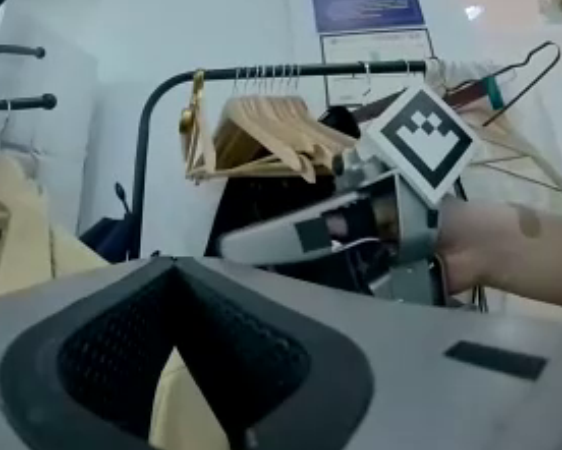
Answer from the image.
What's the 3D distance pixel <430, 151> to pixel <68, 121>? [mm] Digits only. 796
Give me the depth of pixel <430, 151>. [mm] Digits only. 207
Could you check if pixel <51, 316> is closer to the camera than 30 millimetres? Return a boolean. false
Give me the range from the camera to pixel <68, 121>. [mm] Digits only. 634
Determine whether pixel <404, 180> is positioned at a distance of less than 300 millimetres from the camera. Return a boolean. true
